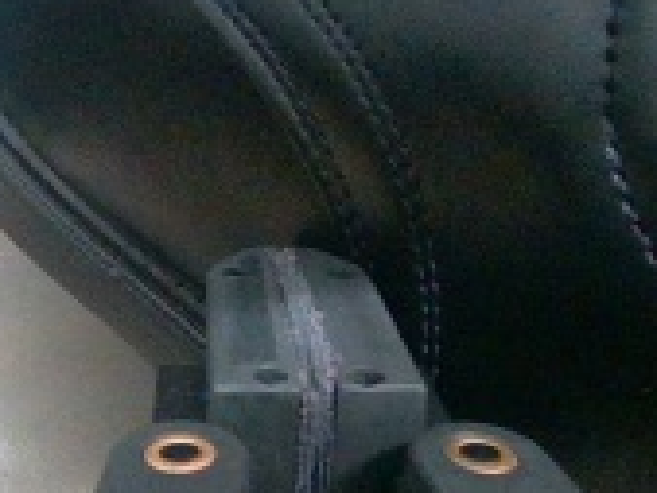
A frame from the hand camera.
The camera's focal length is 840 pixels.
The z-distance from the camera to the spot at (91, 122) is 12.6 cm.
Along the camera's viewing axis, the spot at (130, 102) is 11.8 cm out.
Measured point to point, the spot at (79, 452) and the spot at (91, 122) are 9.6 cm apart.
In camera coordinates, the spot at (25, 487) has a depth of 18.1 cm.
